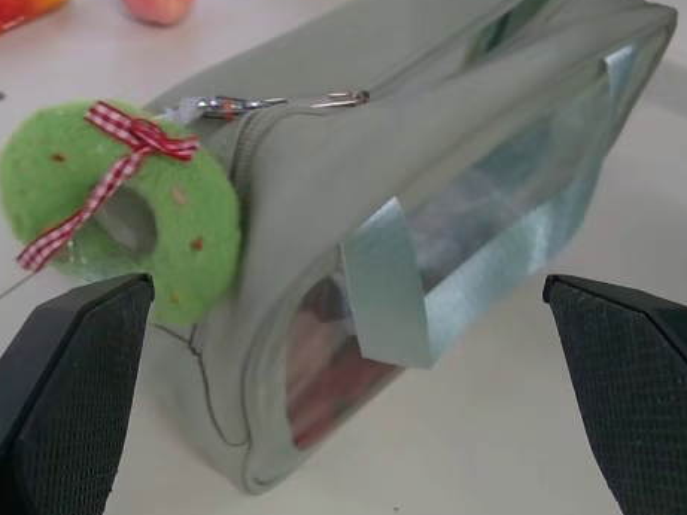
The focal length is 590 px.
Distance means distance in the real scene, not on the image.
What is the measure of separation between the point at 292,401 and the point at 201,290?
0.077m

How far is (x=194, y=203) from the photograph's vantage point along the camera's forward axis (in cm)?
15.0

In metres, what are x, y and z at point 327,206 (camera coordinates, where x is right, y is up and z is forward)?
(-0.005, 0.014, 0.157)

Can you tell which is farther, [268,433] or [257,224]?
[268,433]

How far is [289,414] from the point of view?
0.720 ft

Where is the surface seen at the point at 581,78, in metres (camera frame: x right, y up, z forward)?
(0.089, 0.067, 0.225)

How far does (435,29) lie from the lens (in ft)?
0.710

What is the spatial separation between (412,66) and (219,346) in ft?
0.372

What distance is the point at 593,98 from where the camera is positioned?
24.4cm

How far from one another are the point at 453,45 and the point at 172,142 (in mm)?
113

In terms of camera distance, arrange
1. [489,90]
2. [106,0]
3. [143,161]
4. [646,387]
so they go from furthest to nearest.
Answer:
[106,0]
[489,90]
[143,161]
[646,387]

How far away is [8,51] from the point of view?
0.403 m

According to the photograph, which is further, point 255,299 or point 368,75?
point 368,75

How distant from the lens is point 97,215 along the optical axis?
0.163m

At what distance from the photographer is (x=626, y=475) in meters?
0.082

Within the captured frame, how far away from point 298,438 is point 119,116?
147 millimetres

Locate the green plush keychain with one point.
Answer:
(118, 207)

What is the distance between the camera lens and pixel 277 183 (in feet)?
0.526
